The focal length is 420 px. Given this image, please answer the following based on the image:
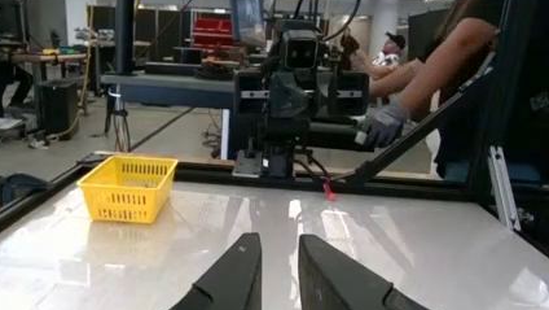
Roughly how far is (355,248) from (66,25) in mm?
4594

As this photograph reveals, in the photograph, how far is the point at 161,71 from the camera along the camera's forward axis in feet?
4.39

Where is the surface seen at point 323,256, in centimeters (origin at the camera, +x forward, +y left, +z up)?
(9.1, -1.0, -2.2)

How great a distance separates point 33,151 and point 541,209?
4.04 meters

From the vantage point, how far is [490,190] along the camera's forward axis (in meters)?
0.79

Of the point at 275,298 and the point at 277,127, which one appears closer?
the point at 275,298

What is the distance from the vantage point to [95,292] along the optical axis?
410 millimetres

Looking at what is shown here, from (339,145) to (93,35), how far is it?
3565 mm

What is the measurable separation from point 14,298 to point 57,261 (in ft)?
0.27

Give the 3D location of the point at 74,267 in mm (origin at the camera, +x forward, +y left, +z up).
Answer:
(455, 229, -128)

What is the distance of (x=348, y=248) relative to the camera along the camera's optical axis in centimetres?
56.8

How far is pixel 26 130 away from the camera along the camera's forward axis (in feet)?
13.61

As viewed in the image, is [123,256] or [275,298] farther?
[123,256]

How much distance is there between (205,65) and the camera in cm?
131.9

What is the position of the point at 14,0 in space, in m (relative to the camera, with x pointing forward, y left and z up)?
(3.887, 2.482, 1.475)

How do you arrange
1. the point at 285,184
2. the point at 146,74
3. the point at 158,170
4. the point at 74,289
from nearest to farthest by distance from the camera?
the point at 74,289
the point at 158,170
the point at 285,184
the point at 146,74

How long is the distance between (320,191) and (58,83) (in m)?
4.06

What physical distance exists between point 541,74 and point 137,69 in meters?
1.07

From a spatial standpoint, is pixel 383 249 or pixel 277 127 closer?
pixel 383 249

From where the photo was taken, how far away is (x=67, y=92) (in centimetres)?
415.9

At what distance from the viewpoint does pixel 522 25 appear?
72.8 cm

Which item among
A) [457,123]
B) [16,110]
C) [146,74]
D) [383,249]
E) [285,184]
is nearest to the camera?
[383,249]

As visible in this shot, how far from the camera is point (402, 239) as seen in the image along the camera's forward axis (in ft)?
2.01
